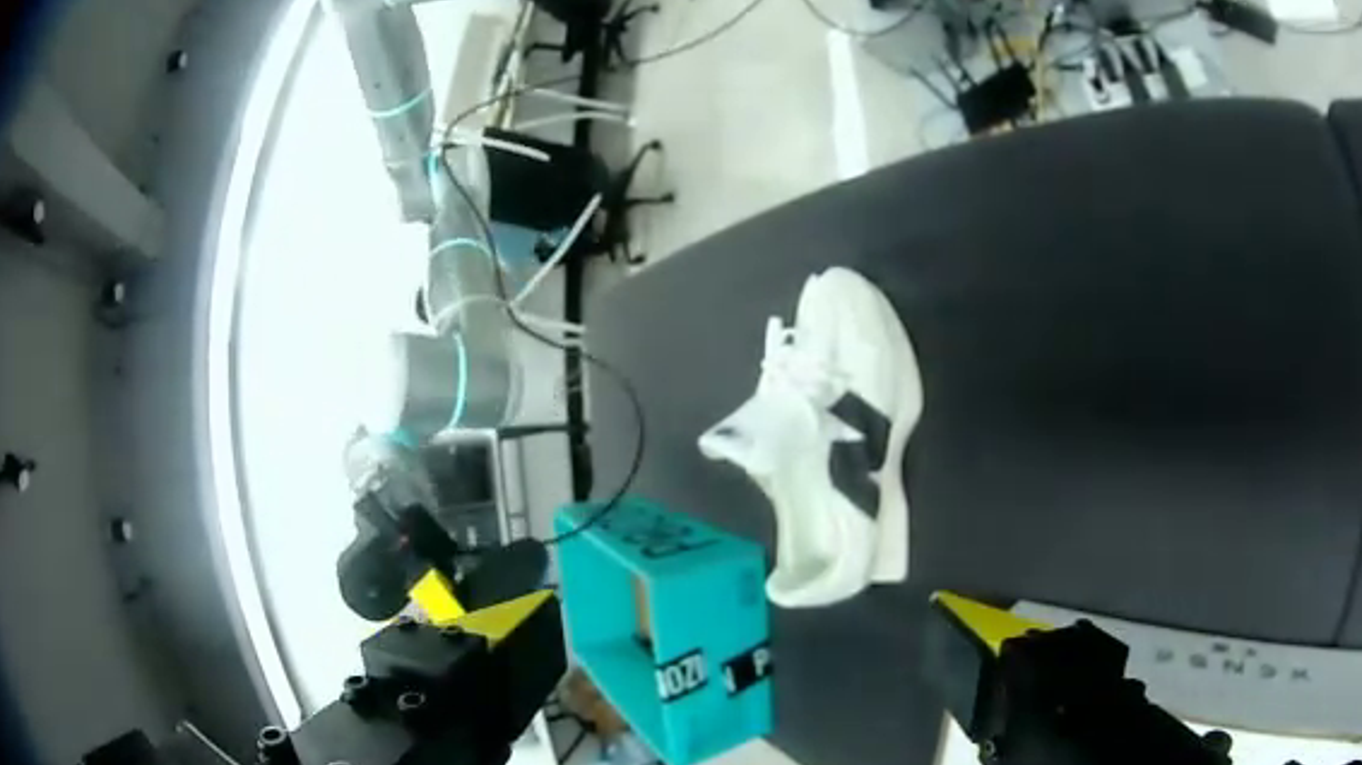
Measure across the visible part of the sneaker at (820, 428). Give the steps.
Physical span: about 25.3 cm
Edges: (770, 321), (891, 580)
Apparent span = sqrt((891 - 770)^2 + (580 - 321)^2) = 286 px
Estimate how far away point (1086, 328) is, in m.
0.292
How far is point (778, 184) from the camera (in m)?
1.671
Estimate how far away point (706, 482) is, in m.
0.697
